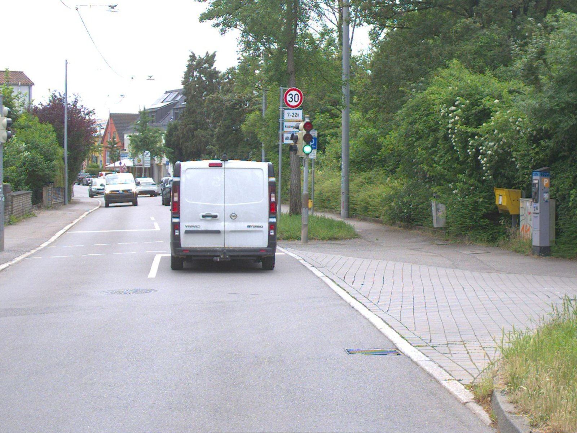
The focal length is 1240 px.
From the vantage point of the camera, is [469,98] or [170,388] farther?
[469,98]

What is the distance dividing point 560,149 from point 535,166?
99cm

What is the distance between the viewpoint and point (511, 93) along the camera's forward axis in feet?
96.0

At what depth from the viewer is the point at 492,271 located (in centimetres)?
2374

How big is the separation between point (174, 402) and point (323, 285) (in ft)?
32.8

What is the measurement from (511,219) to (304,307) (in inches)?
588

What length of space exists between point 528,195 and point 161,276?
10.8m

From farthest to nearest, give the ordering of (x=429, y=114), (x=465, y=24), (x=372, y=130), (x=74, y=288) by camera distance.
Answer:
1. (x=372, y=130)
2. (x=465, y=24)
3. (x=429, y=114)
4. (x=74, y=288)

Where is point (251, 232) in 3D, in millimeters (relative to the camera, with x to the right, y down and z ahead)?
(-618, 261, 20688)

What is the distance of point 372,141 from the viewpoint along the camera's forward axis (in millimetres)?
47183

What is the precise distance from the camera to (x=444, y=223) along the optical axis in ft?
110

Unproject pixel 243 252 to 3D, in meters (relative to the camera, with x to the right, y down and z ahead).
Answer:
(-0.75, 0.60, 20.61)

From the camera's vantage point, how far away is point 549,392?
27.1 ft

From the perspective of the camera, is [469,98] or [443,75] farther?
[443,75]

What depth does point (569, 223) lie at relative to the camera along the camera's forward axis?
1127 inches

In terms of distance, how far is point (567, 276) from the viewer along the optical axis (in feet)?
75.4

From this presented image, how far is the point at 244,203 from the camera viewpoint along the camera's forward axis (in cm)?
2070

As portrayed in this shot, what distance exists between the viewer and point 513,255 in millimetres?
26513

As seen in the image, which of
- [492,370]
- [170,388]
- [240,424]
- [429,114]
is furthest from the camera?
[429,114]

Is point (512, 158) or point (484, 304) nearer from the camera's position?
point (484, 304)

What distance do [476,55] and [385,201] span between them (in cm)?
933

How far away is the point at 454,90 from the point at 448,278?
31.6 feet

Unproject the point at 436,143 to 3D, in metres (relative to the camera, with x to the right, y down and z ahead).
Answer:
(3.75, -1.83, 31.22)
